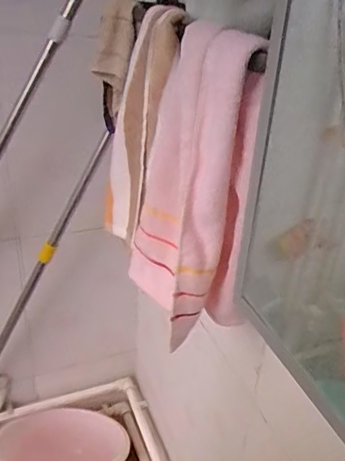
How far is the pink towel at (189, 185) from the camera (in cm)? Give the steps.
Opposite edges: (206, 22), (174, 350)
True size ≈ 40.1 cm
Size in pixels = √((206 − 174)² + (350 − 22)²) = 330 px
Focal length ≈ 450 px
Depth = focal length × true size / size in pixels = 450 × 40.1 / 330 = 54.7 cm
